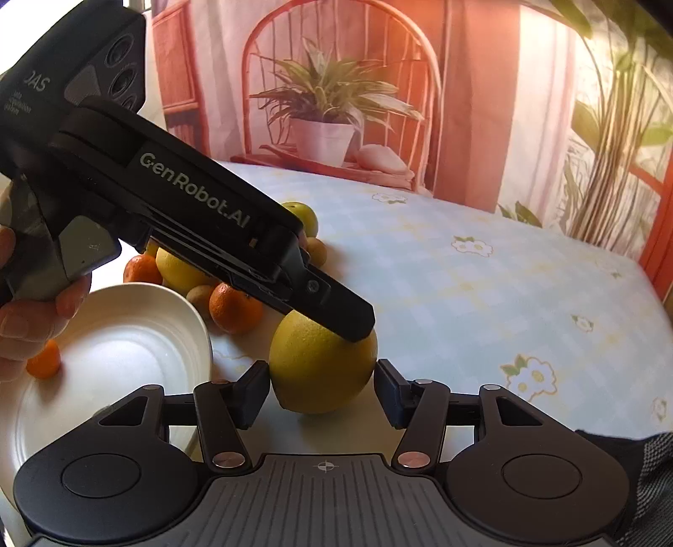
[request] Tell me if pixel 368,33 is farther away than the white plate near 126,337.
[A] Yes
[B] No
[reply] A
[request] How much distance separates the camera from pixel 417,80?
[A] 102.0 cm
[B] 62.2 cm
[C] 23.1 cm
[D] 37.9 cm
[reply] D
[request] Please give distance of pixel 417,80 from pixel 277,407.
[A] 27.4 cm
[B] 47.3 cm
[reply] B
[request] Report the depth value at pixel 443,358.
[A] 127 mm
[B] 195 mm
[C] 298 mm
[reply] B
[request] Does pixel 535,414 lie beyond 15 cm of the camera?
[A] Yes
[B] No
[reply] B
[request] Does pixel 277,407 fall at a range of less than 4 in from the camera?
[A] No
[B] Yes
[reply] A
